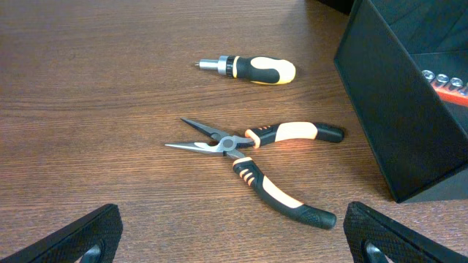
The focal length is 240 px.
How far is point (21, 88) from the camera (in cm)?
28.5
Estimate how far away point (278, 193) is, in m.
0.187
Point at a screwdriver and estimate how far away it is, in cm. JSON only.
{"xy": [267, 70], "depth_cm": 25.1}
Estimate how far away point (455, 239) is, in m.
0.180
